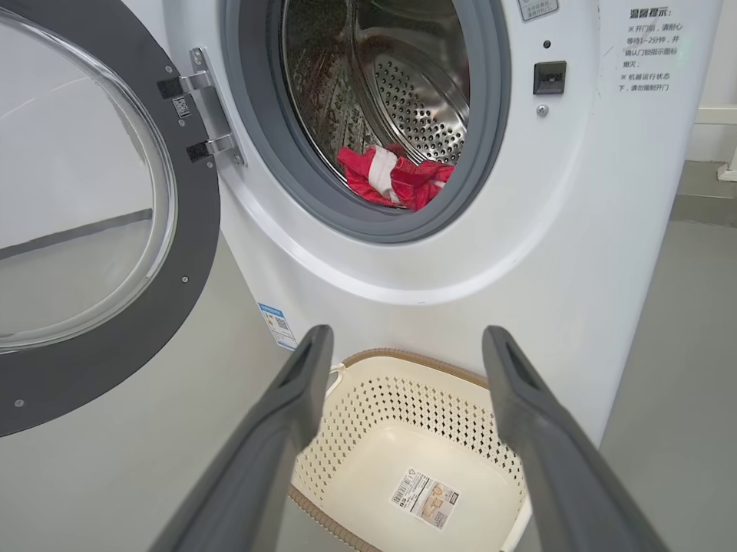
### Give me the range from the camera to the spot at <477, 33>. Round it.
about 30 cm

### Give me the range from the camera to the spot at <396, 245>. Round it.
about 47 cm

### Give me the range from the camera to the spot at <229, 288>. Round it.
about 111 cm

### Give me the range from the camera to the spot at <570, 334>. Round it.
about 37 cm

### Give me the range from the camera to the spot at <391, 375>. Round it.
about 56 cm

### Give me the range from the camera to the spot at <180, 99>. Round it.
about 48 cm

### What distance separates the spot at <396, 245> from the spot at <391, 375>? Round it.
about 21 cm

